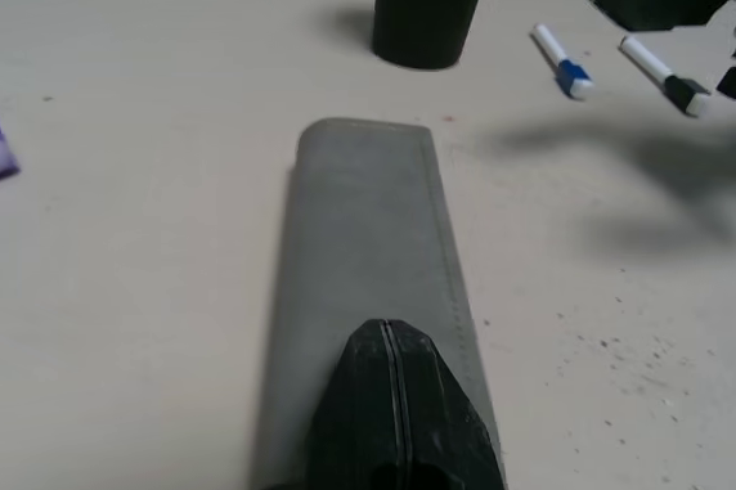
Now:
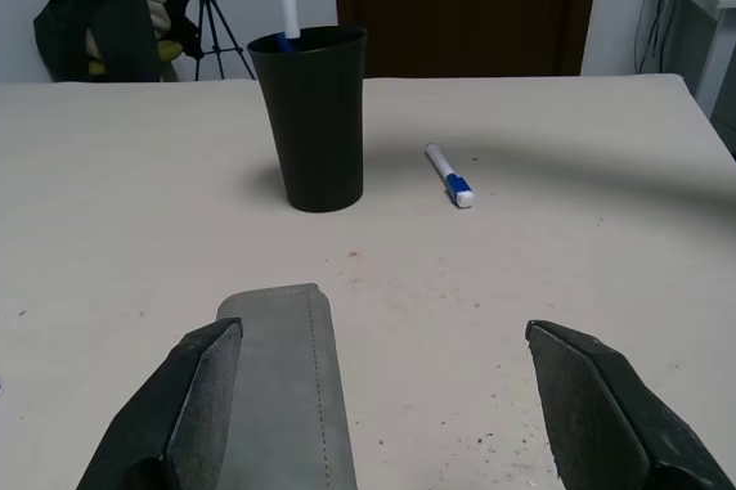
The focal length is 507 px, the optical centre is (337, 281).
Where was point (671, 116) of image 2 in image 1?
out of view
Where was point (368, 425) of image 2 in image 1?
[472, 300]
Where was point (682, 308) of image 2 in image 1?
out of view
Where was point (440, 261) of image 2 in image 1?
[551, 148]
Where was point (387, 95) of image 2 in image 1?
out of view
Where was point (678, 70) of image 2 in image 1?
out of view
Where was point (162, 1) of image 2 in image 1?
out of view
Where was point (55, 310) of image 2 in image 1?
[89, 103]
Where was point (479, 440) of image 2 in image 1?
[603, 343]
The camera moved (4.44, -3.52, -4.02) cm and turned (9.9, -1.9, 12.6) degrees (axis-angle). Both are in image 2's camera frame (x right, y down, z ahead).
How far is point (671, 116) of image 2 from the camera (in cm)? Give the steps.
Match in image 1: out of view, so can't triangulate
Depth by eye ≈ 45.0 cm
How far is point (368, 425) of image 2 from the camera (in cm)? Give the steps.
Match in image 1: (472, 300)
Lens distortion: small
With the camera's turn undone = (472, 300) rotated by (-9.9, 1.9, -12.6) degrees = (503, 356)
Disparity in x = 503 - 368 = 135 px
Pixels from centre = 503 - 337 = 166 px
Depth = (focal length * move right - pixels from centre * move ahead) / disparity = (507 * 4.44 - 166 * (-4.02)) / 135 = (2251.08 - (-667.32)) / 135 = 2918.4 / 135 = 21.6 cm
